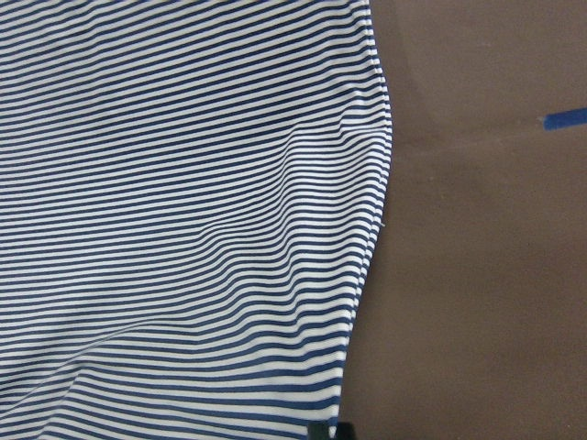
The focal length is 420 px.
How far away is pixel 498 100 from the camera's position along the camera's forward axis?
0.914 feet

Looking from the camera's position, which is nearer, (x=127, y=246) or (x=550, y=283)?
(x=550, y=283)

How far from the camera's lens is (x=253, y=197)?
1.044 ft

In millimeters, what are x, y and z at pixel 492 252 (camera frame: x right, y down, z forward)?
(135, 23, 290)

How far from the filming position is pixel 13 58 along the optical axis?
1.202ft

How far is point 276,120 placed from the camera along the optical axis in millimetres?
319

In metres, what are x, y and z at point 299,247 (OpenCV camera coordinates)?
(0.003, 0.017, 0.255)

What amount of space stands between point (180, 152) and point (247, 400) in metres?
0.20

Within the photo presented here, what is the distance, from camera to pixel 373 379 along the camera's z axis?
0.31 meters

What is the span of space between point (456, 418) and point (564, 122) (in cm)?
21.1

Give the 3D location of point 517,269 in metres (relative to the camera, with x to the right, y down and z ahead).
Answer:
(0.151, 0.035, 0.287)

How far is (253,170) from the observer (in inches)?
12.82

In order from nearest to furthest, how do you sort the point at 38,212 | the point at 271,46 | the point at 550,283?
the point at 550,283 < the point at 271,46 < the point at 38,212

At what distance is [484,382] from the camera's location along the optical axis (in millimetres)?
286

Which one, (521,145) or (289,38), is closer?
(521,145)

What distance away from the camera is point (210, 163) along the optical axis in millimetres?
338

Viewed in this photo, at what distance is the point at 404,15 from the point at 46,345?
372 mm

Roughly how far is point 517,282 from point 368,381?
12.6 centimetres

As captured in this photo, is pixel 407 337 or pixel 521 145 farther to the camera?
pixel 407 337

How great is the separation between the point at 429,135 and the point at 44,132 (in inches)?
12.82

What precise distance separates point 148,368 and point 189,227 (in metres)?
0.11

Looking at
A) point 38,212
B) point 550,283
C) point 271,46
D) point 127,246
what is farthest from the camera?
point 38,212

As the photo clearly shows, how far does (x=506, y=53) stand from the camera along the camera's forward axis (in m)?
0.27
